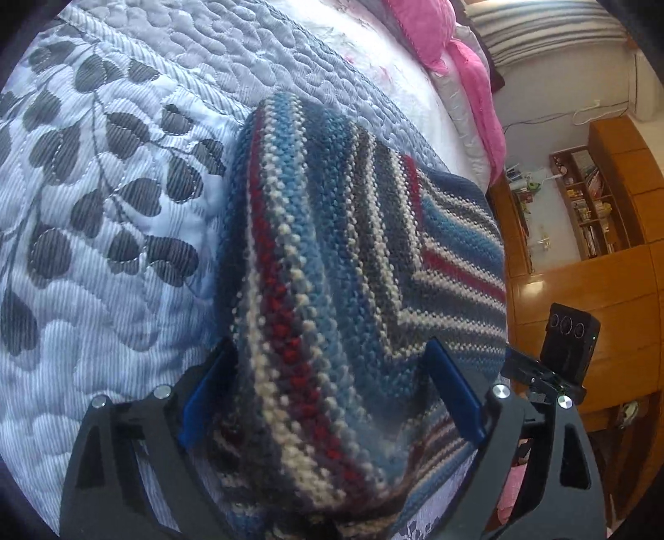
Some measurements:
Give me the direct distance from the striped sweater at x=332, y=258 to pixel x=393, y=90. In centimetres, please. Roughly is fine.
32 cm

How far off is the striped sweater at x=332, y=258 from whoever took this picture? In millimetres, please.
102 mm

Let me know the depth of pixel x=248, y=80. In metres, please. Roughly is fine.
0.13 m

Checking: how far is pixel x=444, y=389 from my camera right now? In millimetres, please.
91 mm

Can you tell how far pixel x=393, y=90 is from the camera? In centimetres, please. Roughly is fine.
28 cm

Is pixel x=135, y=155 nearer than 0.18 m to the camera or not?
yep

